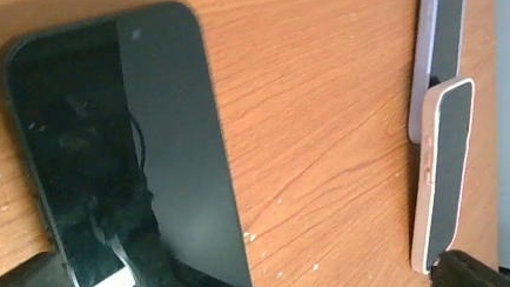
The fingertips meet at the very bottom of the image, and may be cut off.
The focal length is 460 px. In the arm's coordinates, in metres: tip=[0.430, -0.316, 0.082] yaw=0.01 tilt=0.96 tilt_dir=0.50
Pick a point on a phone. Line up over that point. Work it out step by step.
Phone: at (108, 95)
Where the gripper would land: (80, 226)
Error right in the picture ≈ 0.008 m
Error up in the picture ≈ 0.038 m
Picture right, in the arm's axes = (cos(yaw), sin(yaw)) = (cos(0.01), sin(0.01)) = (1.000, 0.010)
Picture up, in the arm's axes = (-sin(yaw), cos(yaw)) = (-0.010, 1.000)
Move = error right × picture right + error up × picture up = 0.008 × (1.000, 0.010) + 0.038 × (-0.010, 1.000) = (0.008, 0.038) m
Goal = tip + move = (0.430, -0.316) + (0.008, 0.038) = (0.438, -0.278) m
Distance to move = √(0.008² + 0.038²) = 0.039 m
Lined up to begin with (within 0.02 m)? 0.039 ≥ 0.02, so no
